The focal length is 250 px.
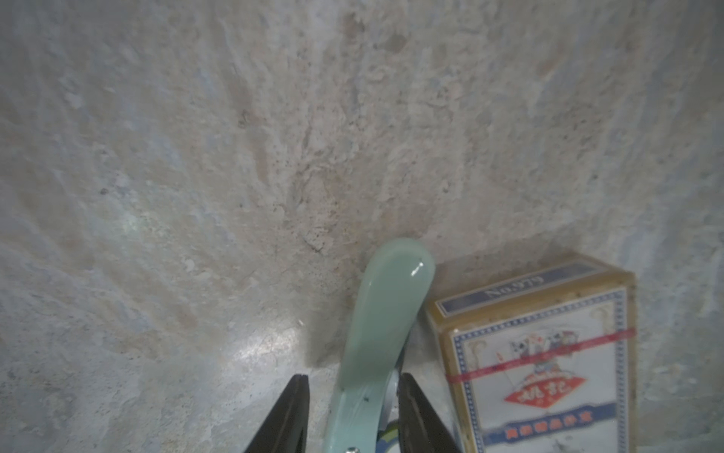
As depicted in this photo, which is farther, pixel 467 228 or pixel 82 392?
pixel 82 392

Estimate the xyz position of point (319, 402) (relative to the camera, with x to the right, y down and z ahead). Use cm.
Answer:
(-1.4, 6.6, 11.1)

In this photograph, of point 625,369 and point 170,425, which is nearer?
point 625,369

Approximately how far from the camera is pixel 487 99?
81 millimetres

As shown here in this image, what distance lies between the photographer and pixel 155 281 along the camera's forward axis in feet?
0.32

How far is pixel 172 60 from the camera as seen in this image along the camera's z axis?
8.0 centimetres

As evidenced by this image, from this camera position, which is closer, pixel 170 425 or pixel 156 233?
pixel 156 233

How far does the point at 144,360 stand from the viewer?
0.352 feet

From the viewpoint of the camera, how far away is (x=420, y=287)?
3.40 inches

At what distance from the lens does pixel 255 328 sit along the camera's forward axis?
103 mm

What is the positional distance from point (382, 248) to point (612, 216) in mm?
82

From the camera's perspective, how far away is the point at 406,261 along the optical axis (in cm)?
8.5

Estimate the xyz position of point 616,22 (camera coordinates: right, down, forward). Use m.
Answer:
(0.079, -0.060, 0.076)

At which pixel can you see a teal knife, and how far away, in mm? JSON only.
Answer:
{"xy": [383, 306], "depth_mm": 88}

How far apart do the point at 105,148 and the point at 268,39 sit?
0.07 m

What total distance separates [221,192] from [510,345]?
109mm

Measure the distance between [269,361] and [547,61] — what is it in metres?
0.14

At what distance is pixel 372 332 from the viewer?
0.299ft
